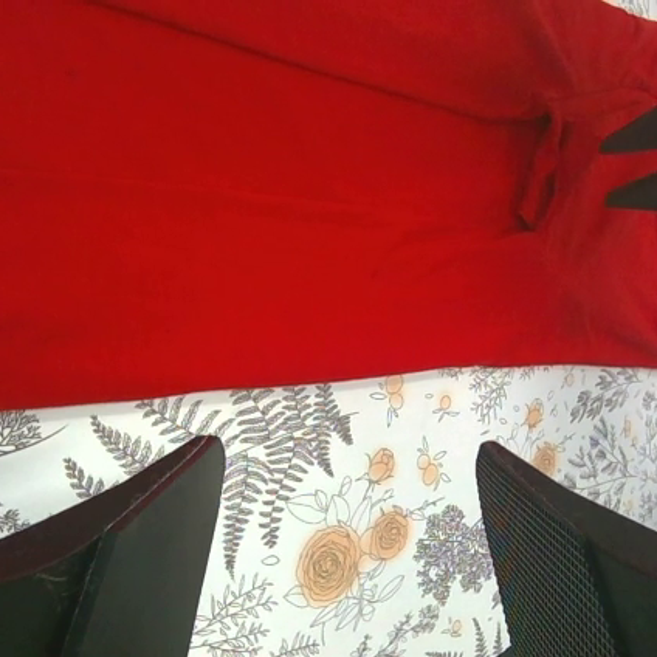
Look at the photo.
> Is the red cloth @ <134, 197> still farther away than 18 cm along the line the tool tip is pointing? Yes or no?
No.
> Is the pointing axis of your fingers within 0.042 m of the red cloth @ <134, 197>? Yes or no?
No.
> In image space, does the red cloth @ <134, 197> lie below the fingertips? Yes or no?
No.
